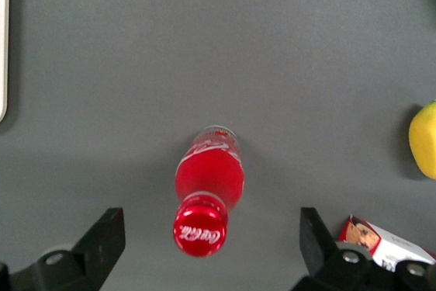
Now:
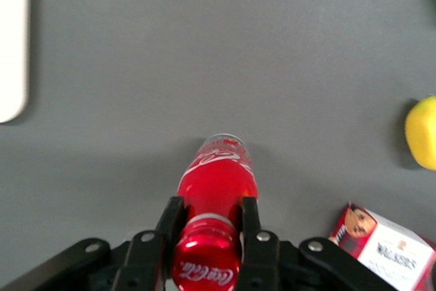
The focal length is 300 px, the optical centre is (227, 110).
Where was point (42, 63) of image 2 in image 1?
[25, 70]
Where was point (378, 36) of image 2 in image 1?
[378, 39]
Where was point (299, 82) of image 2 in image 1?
[295, 88]
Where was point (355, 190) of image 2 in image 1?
[357, 202]
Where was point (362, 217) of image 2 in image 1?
[365, 232]
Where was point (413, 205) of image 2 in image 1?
[418, 217]
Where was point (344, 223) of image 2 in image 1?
[345, 238]
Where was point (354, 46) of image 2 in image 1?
[352, 50]
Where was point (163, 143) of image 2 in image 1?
[152, 153]
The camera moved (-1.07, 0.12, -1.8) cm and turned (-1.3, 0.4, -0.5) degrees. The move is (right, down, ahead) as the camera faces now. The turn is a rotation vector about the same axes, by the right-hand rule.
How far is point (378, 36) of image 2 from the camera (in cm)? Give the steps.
In image 1: (378, 39)
Lens distortion: small
Without the rotation = (378, 39) rotated by (1.3, -0.4, 0.5) degrees = (377, 33)
Disparity in y = 33 - 36 = -3 px, too small to triangulate
Depth by eye: about 34.3 cm
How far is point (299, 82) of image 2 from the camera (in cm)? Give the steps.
In image 1: (295, 88)
Lens distortion: small
Without the rotation = (295, 88) rotated by (1.3, -0.4, 0.5) degrees = (293, 82)
Disparity in x = 293 - 299 = -6 px, too small to triangulate
Depth by eye: about 34.6 cm
